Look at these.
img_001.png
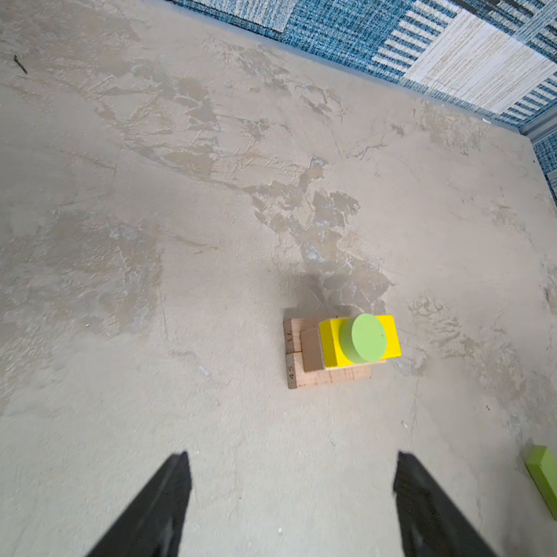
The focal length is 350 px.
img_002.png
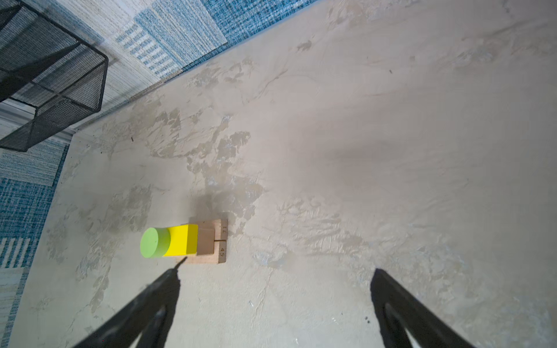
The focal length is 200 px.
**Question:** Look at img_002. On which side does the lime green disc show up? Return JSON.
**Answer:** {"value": "left"}

